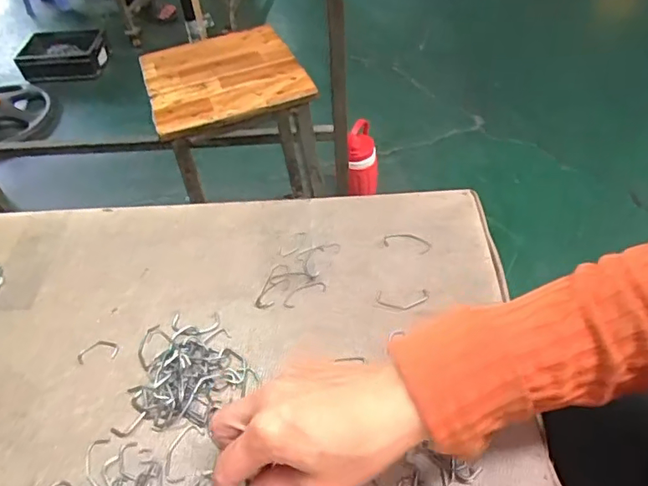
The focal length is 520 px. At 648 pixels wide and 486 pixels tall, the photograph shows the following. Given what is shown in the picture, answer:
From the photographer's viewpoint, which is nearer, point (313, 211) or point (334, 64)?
point (313, 211)

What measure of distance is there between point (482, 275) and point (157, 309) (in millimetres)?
269

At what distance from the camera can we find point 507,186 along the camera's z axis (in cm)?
172.5

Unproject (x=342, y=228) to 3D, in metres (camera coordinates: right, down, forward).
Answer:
(0.016, -0.013, 0.476)

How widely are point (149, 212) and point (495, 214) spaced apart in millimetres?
1413

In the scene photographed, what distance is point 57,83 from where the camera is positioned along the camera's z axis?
2.33 meters

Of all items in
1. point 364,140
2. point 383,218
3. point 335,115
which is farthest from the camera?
point 364,140

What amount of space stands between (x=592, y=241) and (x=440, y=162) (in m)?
0.55

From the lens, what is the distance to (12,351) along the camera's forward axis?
41.0 centimetres

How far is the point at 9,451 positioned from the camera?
1.179ft

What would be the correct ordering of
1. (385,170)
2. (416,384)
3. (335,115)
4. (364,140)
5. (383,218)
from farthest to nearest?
(385,170)
(364,140)
(335,115)
(383,218)
(416,384)

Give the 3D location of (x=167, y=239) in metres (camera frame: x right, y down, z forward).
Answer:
(-0.145, -0.003, 0.482)

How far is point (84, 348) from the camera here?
16.02 inches

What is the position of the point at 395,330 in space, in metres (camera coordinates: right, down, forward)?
(0.055, 0.067, 0.400)

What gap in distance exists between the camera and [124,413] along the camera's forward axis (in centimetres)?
36.8

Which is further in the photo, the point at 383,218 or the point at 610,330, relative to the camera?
the point at 383,218

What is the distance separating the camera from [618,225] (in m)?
1.71

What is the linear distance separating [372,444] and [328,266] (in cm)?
20.9

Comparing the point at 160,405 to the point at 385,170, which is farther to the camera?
the point at 385,170

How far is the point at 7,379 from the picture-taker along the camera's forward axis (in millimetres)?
395

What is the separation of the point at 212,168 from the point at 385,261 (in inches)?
49.07

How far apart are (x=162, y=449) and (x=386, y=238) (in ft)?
0.80

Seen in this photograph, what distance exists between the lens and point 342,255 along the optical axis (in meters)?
0.45
